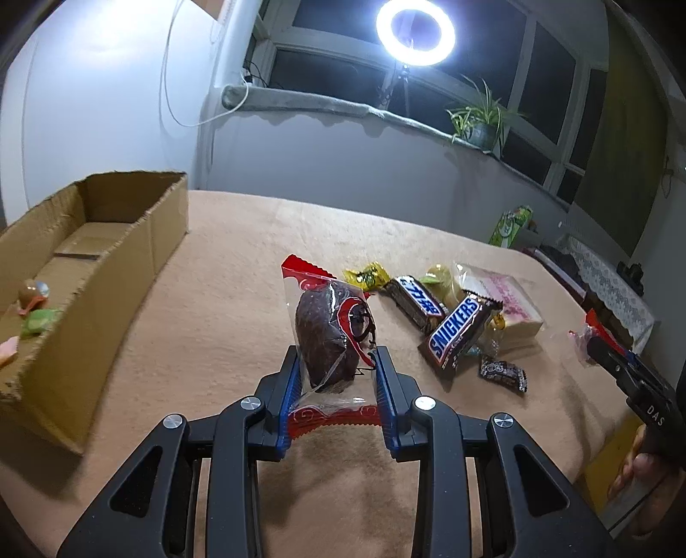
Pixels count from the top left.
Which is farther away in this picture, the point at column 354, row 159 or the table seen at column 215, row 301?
point at column 354, row 159
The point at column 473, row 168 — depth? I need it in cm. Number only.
77.6
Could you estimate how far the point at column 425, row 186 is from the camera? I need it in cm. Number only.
80.4
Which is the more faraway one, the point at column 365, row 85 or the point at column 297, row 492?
point at column 365, row 85
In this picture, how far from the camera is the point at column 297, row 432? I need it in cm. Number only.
8.1
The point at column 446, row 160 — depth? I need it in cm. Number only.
75.5
